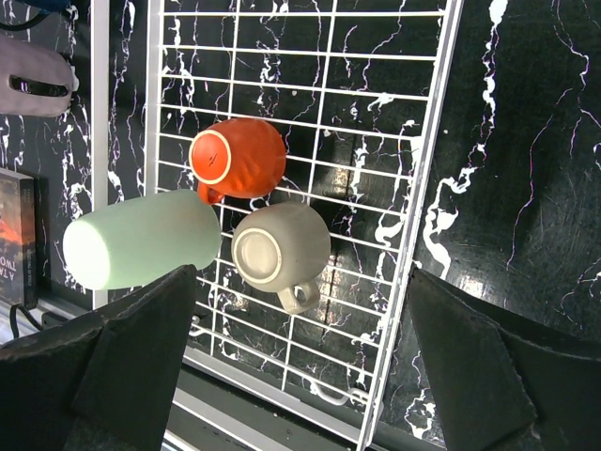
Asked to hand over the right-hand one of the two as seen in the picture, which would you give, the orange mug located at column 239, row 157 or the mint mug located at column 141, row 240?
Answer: the orange mug
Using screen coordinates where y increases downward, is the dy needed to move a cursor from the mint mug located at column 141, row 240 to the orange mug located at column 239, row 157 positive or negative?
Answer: negative
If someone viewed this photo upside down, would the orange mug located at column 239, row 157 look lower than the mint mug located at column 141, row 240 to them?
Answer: yes
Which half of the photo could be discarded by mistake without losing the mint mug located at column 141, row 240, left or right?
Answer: right
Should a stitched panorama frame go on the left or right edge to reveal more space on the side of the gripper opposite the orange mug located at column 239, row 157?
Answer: right
